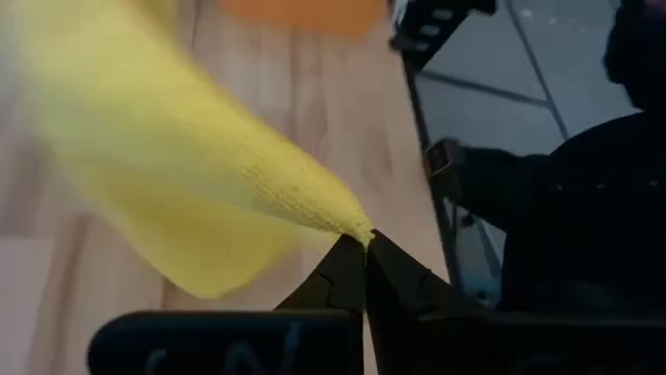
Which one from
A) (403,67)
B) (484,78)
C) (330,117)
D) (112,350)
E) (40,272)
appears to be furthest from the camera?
(484,78)

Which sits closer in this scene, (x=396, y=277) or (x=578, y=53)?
(x=396, y=277)

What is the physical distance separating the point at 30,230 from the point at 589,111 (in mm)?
2692

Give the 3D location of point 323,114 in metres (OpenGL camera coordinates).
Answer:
(-0.018, 0.108, -0.475)

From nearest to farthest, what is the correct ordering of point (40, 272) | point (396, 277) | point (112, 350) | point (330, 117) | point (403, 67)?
point (112, 350)
point (396, 277)
point (40, 272)
point (330, 117)
point (403, 67)

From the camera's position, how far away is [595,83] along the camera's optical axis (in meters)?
2.324

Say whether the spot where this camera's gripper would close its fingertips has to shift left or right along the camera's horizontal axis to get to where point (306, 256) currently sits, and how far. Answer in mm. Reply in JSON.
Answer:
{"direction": "left", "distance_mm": 43}

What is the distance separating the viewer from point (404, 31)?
61.5 centimetres

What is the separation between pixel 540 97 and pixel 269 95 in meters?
2.106

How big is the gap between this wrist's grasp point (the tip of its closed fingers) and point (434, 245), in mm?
367

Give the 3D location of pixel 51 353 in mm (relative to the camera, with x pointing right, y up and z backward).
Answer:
(-230, -132, -270)

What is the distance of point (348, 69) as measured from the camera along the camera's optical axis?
1.749ft

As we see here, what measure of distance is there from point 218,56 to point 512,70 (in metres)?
2.090

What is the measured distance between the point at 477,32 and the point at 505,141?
80.1cm

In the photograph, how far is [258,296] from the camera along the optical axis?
0.346 meters

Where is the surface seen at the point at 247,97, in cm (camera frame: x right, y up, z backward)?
(-11.6, 12.2, -44.0)

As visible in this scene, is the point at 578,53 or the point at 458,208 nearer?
the point at 458,208

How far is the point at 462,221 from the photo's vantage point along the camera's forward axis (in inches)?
18.87

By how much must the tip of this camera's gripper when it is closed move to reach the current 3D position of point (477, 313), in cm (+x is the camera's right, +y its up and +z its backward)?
(1.4, -0.2, 5.2)

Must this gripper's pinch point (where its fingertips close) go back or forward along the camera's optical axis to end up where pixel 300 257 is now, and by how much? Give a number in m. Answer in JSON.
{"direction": "forward", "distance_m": 0.267}

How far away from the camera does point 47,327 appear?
27.5cm

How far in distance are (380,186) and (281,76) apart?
20.9 cm

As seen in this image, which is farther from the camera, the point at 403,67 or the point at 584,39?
the point at 584,39

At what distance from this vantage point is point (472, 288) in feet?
1.456

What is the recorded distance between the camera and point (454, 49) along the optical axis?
1910mm

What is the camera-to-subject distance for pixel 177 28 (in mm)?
445

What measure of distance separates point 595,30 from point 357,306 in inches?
142.64
